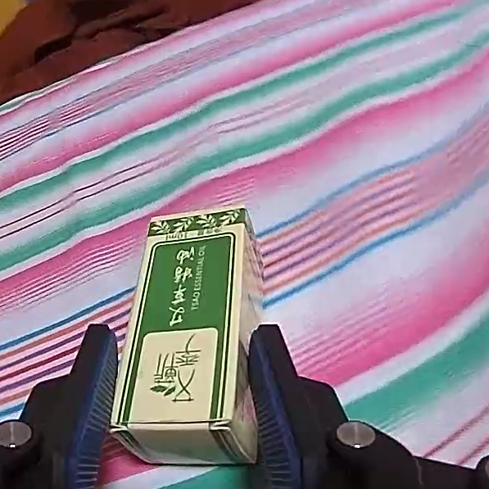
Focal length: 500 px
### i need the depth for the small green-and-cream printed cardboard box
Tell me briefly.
11.3 cm from the camera.

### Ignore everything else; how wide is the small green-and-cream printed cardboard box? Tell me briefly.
roughly 3.1 cm

